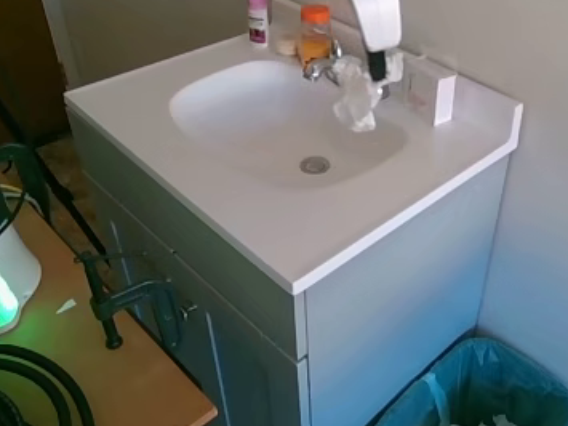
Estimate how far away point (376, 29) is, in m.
0.633
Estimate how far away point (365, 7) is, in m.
0.619
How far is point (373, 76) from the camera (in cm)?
77.6
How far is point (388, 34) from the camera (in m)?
0.639
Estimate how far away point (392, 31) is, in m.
0.637
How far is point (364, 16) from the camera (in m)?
0.624
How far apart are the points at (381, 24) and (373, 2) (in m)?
0.025
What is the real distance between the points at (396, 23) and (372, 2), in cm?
3.3
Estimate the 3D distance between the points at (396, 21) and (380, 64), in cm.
13.5
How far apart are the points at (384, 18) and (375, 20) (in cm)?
1.0
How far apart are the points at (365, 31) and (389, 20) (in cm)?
2.7
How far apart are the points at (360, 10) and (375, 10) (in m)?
0.014
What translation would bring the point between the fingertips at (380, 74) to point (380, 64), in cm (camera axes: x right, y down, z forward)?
0.0, -0.8, -2.2
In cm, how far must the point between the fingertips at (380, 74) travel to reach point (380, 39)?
14.7
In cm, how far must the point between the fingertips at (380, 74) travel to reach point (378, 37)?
14.8
